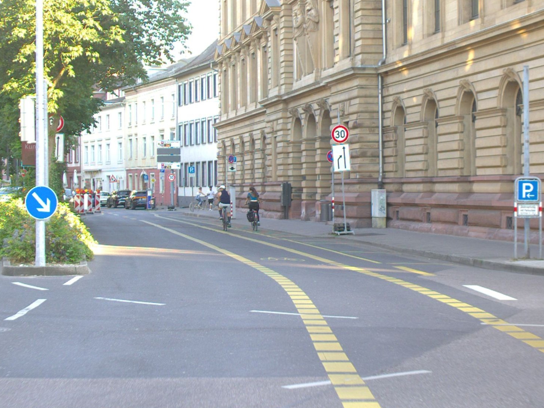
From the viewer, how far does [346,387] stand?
9860 mm

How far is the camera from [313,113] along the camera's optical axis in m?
56.6

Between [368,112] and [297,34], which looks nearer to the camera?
[368,112]

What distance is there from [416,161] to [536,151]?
12.0 m

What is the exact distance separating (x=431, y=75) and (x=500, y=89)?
20.8 feet

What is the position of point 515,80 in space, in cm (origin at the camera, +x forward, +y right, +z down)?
(3460, 661, -333)

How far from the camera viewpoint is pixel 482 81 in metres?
37.1

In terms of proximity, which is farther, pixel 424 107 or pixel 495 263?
pixel 424 107

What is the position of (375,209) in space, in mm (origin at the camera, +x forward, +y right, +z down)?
(45929, 3736, 211)

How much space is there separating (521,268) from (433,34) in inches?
686

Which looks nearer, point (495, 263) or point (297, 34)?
point (495, 263)

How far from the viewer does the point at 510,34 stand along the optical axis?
34.3 meters

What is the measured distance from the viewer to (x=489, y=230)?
36021 mm

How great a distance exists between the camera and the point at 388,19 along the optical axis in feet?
151

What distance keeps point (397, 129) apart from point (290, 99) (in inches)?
566

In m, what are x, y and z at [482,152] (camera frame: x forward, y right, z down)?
(38.24, 6.32, -1.54)

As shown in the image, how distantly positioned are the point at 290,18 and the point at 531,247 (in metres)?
31.1

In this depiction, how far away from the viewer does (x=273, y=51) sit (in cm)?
6977

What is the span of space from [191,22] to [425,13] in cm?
1174

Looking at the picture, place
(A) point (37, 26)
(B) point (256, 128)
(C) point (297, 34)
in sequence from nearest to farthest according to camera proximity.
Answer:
(A) point (37, 26), (C) point (297, 34), (B) point (256, 128)

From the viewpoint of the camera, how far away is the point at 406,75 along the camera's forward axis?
44.7 metres

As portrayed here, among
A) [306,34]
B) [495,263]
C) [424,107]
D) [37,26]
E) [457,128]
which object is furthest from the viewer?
[306,34]

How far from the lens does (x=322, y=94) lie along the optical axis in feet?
179
